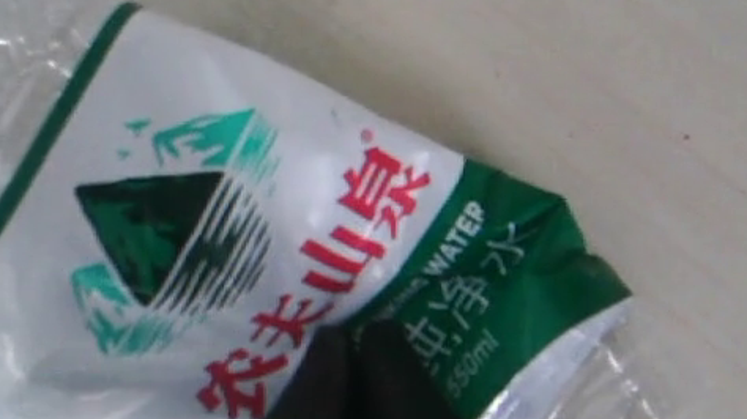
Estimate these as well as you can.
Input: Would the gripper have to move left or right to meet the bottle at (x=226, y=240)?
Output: left
